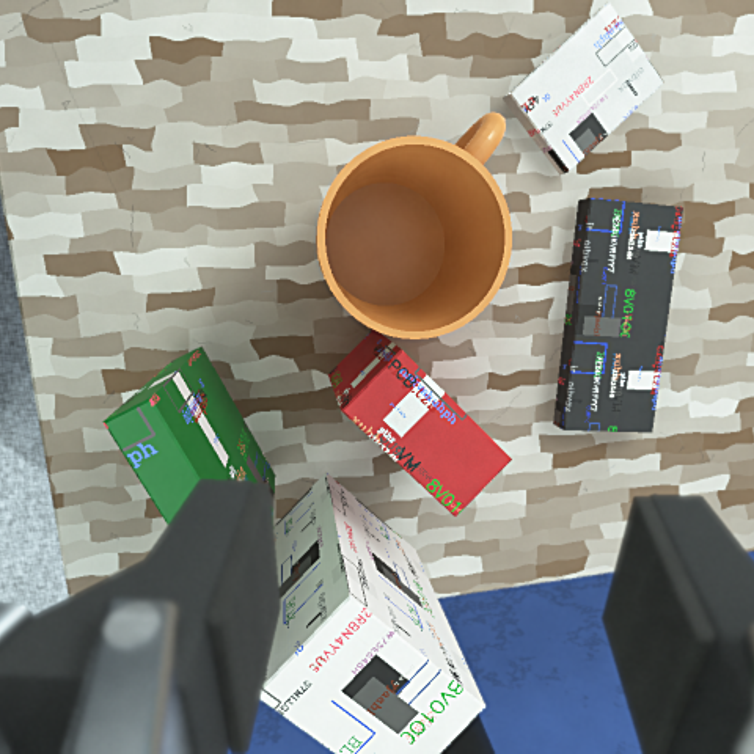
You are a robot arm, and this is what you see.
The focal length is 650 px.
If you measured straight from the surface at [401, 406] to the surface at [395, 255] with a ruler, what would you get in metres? 0.10 m
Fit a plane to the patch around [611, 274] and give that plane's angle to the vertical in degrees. 90°
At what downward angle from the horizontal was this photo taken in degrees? 77°
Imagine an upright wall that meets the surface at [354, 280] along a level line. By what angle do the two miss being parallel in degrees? 89°
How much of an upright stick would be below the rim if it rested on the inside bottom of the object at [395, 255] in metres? 0.08 m
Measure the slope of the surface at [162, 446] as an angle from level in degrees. 0°
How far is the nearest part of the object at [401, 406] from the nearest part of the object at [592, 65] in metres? 0.12 m
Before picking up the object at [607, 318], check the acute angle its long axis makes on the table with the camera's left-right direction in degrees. 86°
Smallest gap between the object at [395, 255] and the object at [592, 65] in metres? 0.03 m
